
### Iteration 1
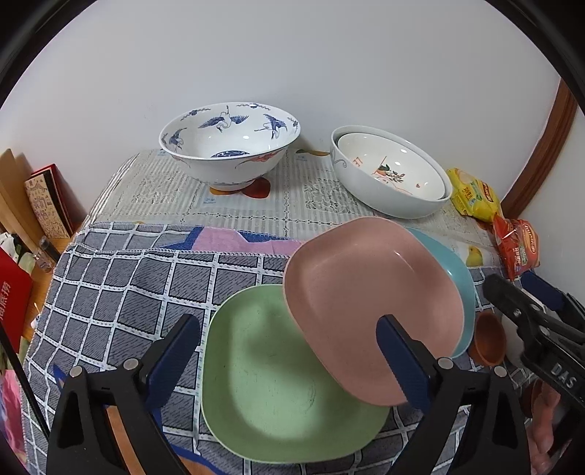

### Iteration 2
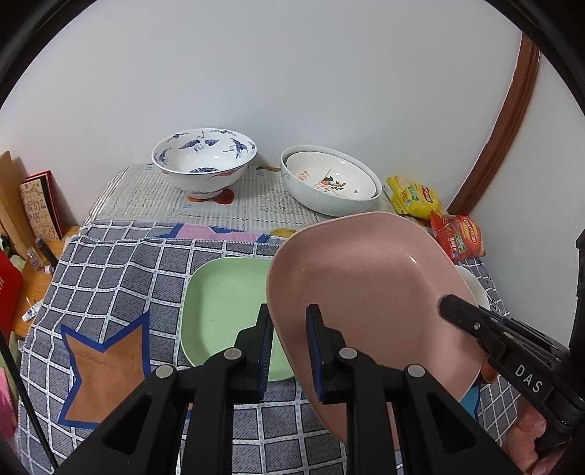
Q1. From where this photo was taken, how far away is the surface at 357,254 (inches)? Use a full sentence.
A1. From the lens, the surface at 357,254 is about 6.3 inches away.

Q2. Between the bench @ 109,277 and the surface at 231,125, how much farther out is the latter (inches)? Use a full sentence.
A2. The camera's distance to the surface at 231,125 is greater than its distance to the bench @ 109,277 by 6.9 inches.

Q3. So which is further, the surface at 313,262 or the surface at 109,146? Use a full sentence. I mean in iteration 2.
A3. As for the surface at 313,262 and the surface at 109,146, the farther away is the surface at 109,146.

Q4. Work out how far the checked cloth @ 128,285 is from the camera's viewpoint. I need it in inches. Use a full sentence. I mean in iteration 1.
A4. Looking through the camera, the checked cloth @ 128,285 is about 6.8 inches away.

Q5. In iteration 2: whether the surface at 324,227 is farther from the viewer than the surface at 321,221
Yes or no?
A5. No

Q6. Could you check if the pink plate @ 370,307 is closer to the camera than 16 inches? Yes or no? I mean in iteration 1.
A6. Yes

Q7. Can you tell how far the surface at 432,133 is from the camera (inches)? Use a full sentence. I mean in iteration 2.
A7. The distance between the camera and the surface at 432,133 comes out to 17.2 inches.

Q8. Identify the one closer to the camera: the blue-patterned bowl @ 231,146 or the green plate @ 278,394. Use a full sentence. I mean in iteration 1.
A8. Between the green plate @ 278,394 and the blue-patterned bowl @ 231,146, the nearer to the camera turns out to be the green plate.

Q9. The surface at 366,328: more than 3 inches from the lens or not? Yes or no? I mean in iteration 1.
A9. Yes

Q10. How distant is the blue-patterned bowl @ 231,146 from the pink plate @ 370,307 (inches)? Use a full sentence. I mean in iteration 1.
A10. The distance of the pink plate @ 370,307 from the blue-patterned bowl @ 231,146 is about 11.8 inches.

